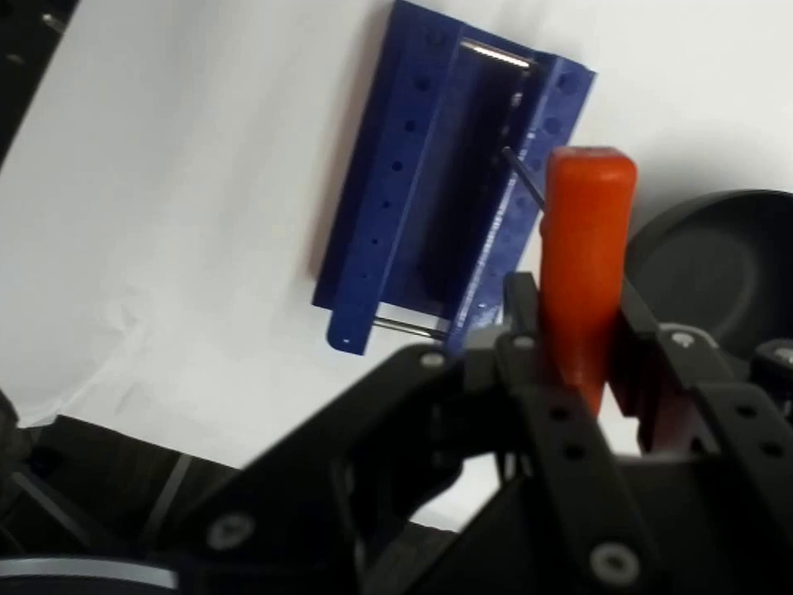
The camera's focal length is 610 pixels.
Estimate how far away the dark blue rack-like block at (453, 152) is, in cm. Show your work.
Actual size ≈ 16.8 cm
Opposite edges: (399, 305), (495, 36)
Apparent size = √((495 − 399)² + (305 − 36)²) = 286 px
Depth = focal length × actual size / apparent size = 610 × 16.8 / 286 = 35.8 cm
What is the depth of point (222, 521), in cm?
7.9
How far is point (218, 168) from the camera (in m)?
0.36
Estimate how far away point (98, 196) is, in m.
0.36
